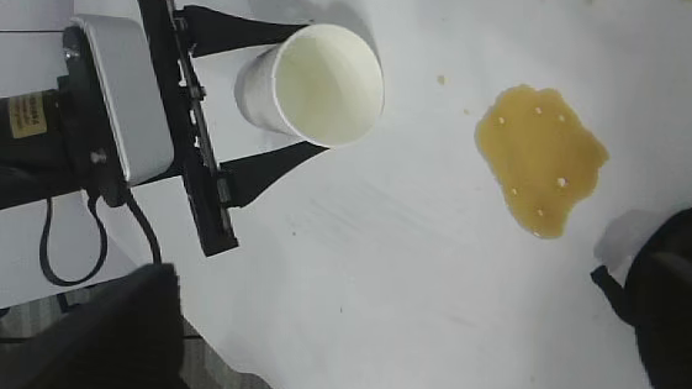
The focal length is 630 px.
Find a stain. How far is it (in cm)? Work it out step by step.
Location: (540, 153)
Opposite edges: (494, 104), (576, 203)
Size in pixels = √((576 - 494)² + (203 - 104)²) = 129 px
Real size ≈ 6.3 cm
Depth = focal length × real size / size in pixels = 630 × 6.3 / 129 = 30.8 cm
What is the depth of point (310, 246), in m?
0.448
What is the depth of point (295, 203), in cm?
45.4
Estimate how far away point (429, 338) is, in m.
0.373
